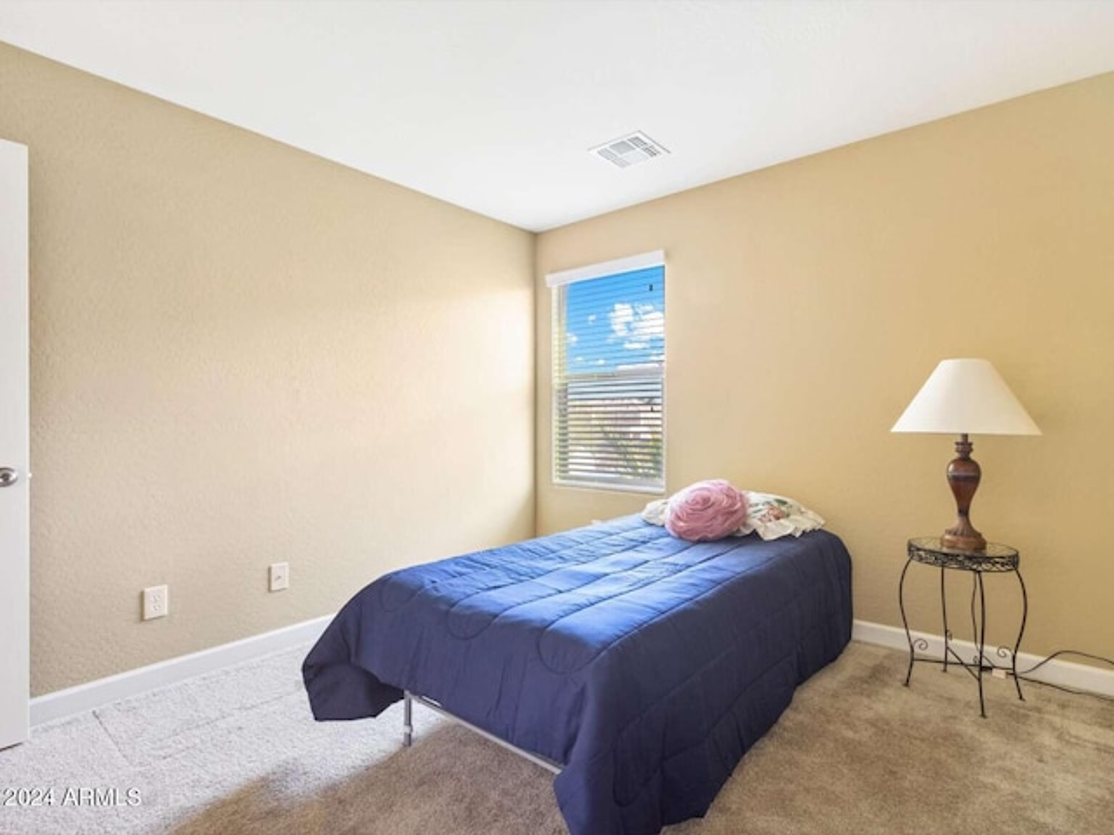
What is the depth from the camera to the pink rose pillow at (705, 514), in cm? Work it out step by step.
Edge pixels: (664, 510), (747, 510)
Real size across the view ≈ 37.0 cm
Size in pixels = 747 - 664 = 83 px
Focal length ≈ 590 px
Depth = focal length * real size / size in pixels = 590 * 37.0 / 83 = 263.0 cm
